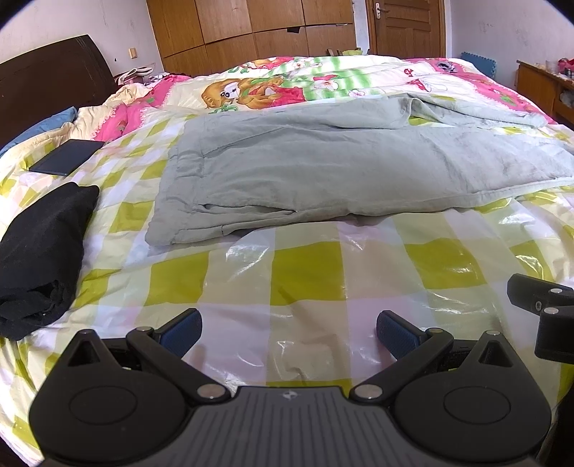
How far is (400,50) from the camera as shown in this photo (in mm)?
2109

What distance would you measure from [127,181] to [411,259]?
0.403m

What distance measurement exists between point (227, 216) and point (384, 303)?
0.168m

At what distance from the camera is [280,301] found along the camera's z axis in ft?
0.582

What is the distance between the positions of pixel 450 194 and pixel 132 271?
33.3cm

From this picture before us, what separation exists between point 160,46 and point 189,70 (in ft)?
1.290

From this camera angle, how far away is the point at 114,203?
318mm

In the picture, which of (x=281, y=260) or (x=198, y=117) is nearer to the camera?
(x=281, y=260)

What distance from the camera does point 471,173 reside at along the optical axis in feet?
0.846

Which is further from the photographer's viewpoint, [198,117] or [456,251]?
[198,117]

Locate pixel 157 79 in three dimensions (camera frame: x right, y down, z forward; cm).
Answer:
(-73.3, -93.2, 114.2)

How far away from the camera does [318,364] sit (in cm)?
14.1

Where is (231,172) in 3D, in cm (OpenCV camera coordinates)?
(-7.0, -9.0, 31.7)

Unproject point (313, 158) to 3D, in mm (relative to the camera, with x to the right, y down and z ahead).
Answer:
(31, -105, 309)

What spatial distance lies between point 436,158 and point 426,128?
11.1cm

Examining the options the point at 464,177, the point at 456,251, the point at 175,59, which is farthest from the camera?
the point at 175,59

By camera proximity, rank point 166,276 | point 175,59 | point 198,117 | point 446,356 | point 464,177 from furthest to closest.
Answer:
point 175,59 > point 198,117 > point 464,177 > point 166,276 > point 446,356

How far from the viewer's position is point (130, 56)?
1.328 m

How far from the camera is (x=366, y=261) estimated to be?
18.7 cm

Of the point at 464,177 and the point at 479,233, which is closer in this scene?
the point at 479,233

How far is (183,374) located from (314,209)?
19.3 centimetres

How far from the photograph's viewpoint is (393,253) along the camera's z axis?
18.8 centimetres

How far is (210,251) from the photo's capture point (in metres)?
0.229
